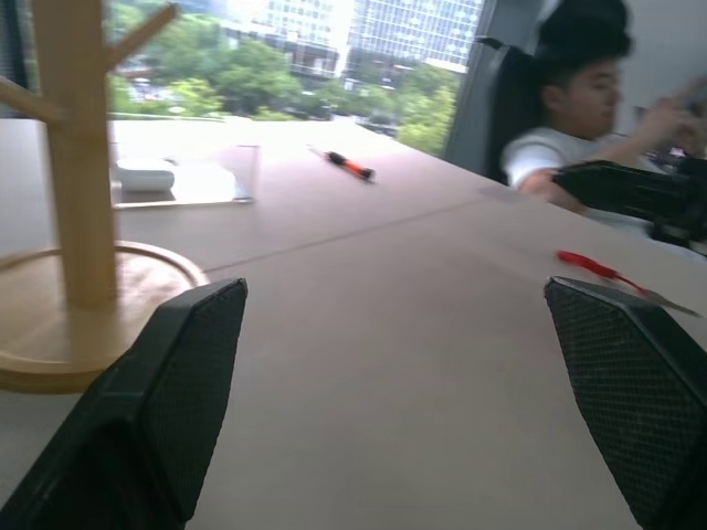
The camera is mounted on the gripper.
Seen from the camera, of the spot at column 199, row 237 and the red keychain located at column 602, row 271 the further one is the red keychain located at column 602, row 271.
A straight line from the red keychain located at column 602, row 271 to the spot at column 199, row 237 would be 40.5 centimetres long.
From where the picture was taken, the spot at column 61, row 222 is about 23.3 centimetres away.
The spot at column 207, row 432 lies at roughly 7.5 centimetres from the camera.
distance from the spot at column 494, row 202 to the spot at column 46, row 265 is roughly 54.5 centimetres
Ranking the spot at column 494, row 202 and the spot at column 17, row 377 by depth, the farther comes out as the spot at column 494, row 202.
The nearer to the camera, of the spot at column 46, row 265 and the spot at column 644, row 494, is the spot at column 644, row 494.
